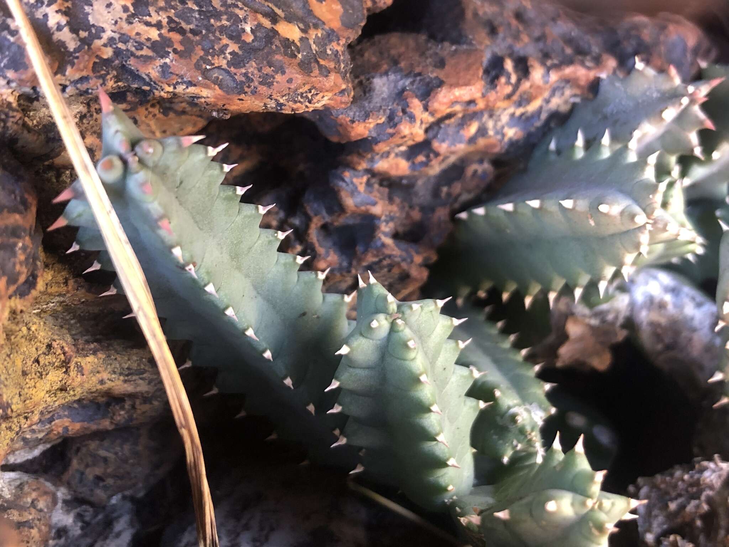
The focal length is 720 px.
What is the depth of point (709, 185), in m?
0.122
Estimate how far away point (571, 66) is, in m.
0.116
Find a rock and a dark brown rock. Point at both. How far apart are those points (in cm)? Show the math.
Rock: at (652, 327), depth ≈ 11.9 cm
Dark brown rock: at (119, 461), depth ≈ 10.5 cm
Difference in the image plane ≈ 8.5 cm
Depth difference = 11.9 − 10.5 = 1.4 cm
Distance = √(difference in the image plane² + depth difference²) = √(8.5² + 1.4²) = 8.6 cm
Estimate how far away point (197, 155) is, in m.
0.082
